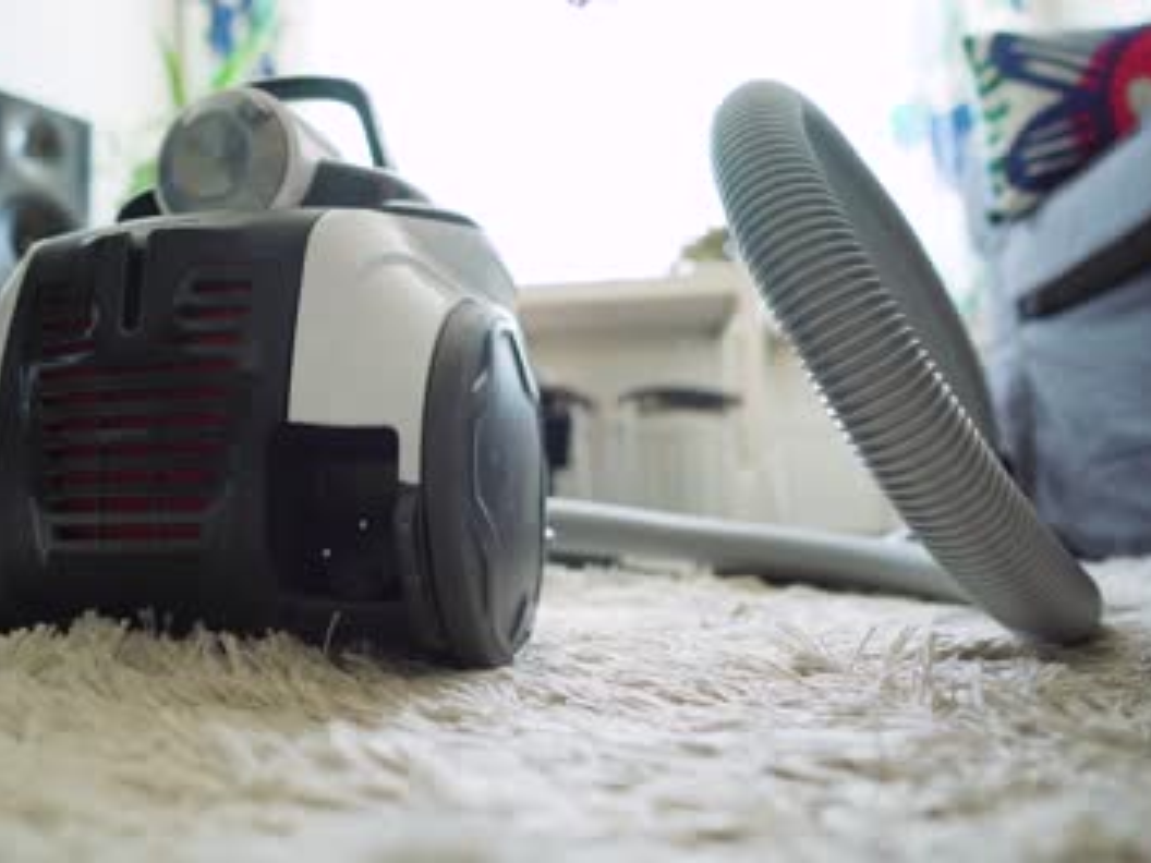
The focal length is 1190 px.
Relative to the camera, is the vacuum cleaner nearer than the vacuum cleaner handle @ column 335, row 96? yep
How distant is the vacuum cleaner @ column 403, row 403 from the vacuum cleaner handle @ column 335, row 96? It comes to 269 mm.
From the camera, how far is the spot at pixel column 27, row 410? Estimated at 542 mm.
